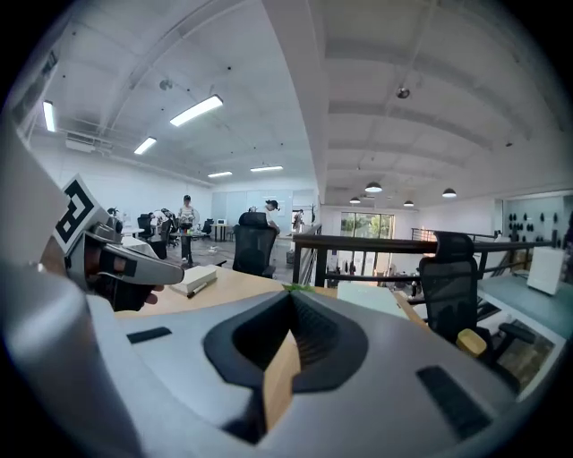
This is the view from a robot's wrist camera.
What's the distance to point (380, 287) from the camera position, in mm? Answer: ~518 mm.
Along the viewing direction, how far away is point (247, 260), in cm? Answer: ~146.5 cm.
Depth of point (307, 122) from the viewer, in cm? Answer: ~121.7 cm.
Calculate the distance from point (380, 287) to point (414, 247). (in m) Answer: ~0.352 m.
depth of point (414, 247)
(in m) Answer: ~0.614 m.
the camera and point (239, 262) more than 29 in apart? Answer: Yes.
